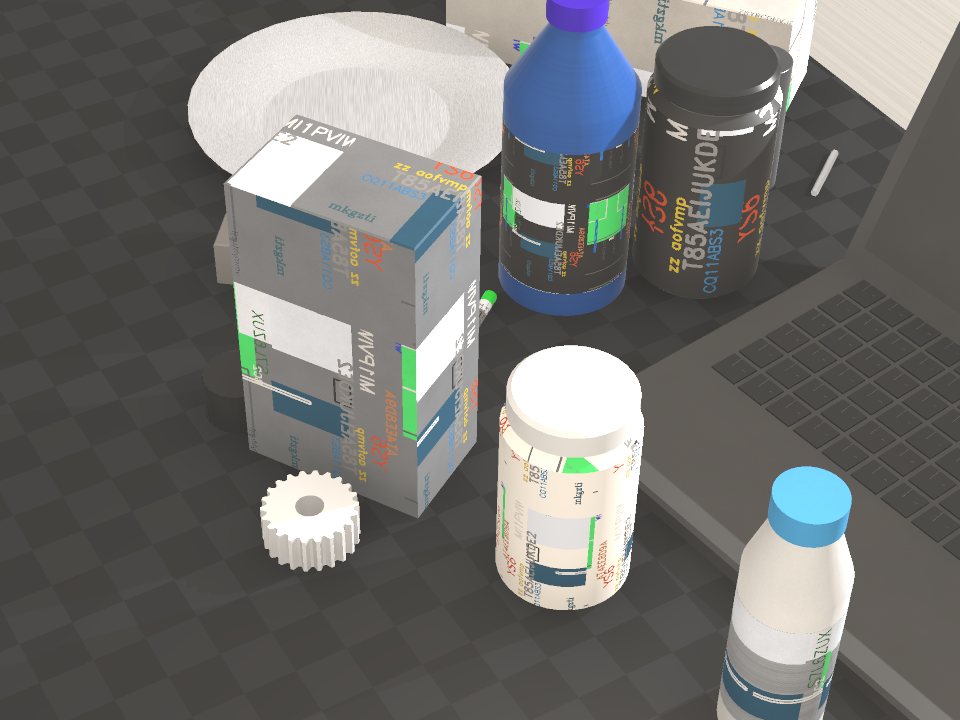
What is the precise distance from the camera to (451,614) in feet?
2.743

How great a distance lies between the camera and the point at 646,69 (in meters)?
1.122

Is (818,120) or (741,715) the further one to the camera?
(818,120)

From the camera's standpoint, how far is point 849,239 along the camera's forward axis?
103.8 centimetres

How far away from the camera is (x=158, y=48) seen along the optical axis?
1.168 metres

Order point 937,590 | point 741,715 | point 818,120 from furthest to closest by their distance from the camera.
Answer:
1. point 818,120
2. point 937,590
3. point 741,715

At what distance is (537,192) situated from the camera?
937mm

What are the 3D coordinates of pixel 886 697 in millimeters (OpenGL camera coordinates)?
(172, -143, -793)

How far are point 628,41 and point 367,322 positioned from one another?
37.6 centimetres

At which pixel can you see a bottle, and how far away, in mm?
(568, 164), 920 mm

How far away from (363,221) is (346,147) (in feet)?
0.173

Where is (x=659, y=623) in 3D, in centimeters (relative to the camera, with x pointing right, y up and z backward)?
(8.0, -11.7, -83.4)

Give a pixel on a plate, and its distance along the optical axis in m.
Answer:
[354,88], 1.131 m

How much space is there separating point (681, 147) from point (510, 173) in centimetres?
8.7

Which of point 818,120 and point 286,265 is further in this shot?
point 818,120

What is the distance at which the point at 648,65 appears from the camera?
1.120 metres

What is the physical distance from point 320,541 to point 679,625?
0.165m

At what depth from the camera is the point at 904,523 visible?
86.5 centimetres

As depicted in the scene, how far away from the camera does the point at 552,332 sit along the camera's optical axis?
3.205ft
